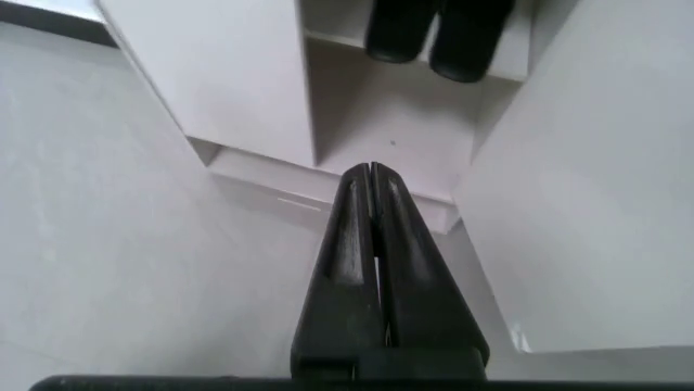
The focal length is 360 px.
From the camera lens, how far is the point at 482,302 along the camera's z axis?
25.97 inches

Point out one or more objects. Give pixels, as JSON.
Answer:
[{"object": "black slippers", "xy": [445, 28]}]

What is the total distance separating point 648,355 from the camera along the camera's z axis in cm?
59.1

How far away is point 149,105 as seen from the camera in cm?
88.9

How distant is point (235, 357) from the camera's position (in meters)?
0.640

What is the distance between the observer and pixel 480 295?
66.4 cm
